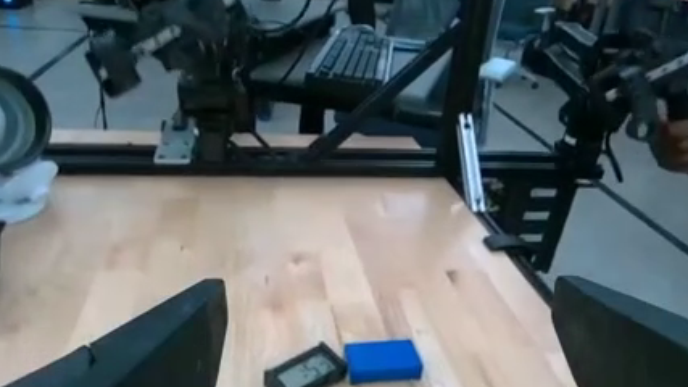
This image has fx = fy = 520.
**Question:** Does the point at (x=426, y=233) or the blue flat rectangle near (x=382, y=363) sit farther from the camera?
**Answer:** the point at (x=426, y=233)

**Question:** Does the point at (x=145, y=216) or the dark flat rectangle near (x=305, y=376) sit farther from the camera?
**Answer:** the point at (x=145, y=216)

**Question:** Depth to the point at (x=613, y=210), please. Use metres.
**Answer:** 2.672 metres

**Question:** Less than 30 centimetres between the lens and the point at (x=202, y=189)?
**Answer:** no

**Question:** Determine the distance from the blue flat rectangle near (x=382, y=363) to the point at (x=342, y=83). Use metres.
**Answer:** 0.623 metres

